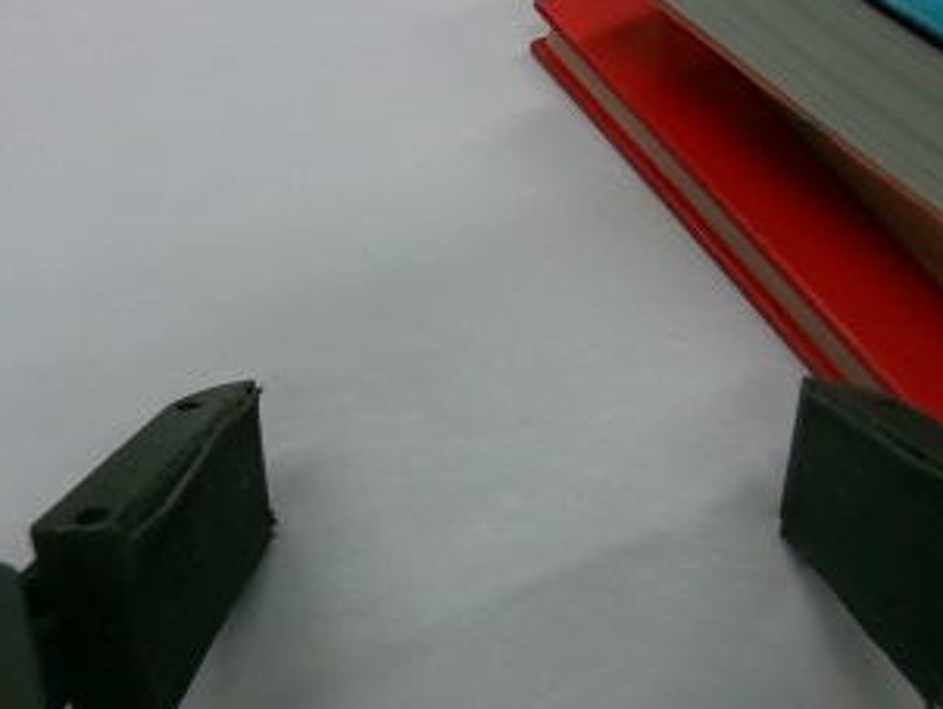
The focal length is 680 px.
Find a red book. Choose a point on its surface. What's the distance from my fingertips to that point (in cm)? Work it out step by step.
Where the fingertips would meet: at (532, 414), depth ≈ 11.4 cm
Red book: at (847, 298), depth ≈ 10.7 cm
Ahead = object depth - fingertip depth = 10.7 - 11.4 = -0.7 cm
Right of the fingertips ≈ 5.0 cm
Down from the fingertips ≈ -1.9 cm
Straight-line distance = √(ahead² + right² + down²) = √((-0.7)² + 5.0² + (-1.9)²) = 5.4 cm
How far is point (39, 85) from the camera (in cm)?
15.0
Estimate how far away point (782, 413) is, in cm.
11.1
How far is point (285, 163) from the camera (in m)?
0.138
